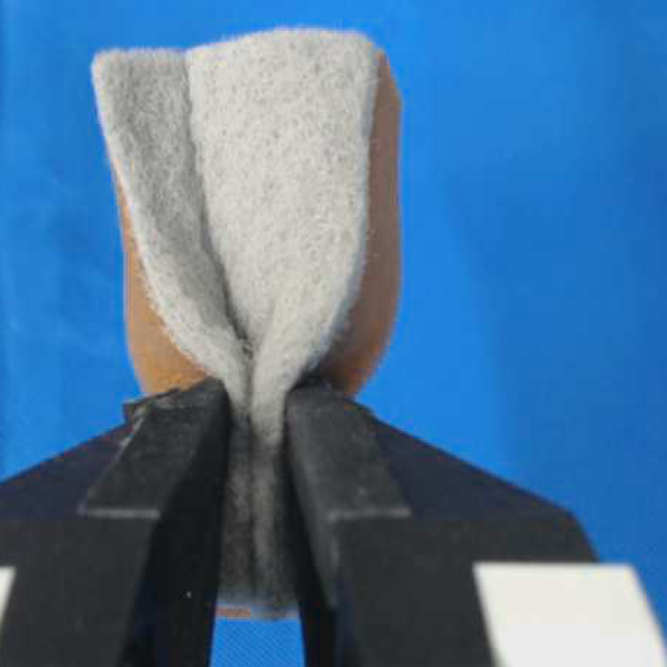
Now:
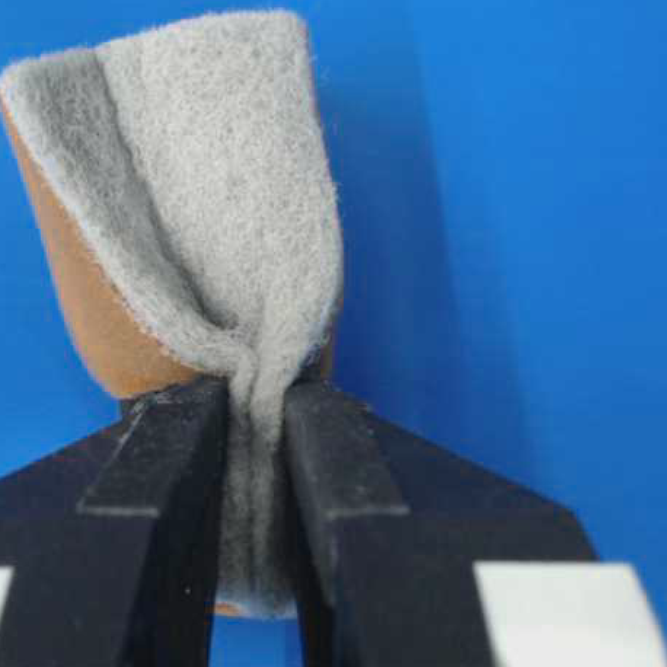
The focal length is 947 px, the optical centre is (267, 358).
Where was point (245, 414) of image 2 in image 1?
moved
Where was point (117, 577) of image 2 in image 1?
on the gripper
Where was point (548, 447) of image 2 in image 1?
out of view
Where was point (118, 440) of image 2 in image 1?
on the gripper
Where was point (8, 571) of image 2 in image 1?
on the gripper
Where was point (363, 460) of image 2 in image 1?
on the gripper
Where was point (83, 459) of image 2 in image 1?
on the gripper
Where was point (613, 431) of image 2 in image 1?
out of view
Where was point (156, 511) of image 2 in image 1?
on the gripper
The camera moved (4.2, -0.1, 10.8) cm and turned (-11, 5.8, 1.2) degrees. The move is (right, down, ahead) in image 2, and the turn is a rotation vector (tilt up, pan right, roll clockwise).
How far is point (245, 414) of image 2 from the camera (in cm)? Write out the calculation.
Match in image 1: it moved, so can't triangulate
Depth by eye ≈ 14.7 cm
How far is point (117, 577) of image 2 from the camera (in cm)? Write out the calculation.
Match in image 1: it moves with the camera, so can't triangulate
Depth by eye ≈ 7.2 cm
